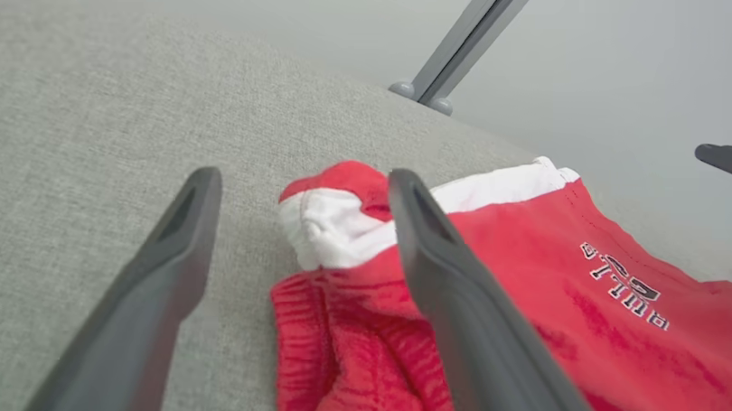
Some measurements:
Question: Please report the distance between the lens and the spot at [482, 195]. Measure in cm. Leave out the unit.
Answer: 28.3

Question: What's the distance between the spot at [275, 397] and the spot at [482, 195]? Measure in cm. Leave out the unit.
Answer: 17.9

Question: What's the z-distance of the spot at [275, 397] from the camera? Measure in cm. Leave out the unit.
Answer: 15.3

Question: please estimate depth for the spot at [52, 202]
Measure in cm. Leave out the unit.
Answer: 15.2

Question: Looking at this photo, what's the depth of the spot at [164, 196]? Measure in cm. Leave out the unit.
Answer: 17.8

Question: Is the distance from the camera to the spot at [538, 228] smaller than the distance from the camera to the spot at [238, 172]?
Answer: nope

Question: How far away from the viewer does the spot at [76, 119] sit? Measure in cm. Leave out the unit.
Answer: 17.9

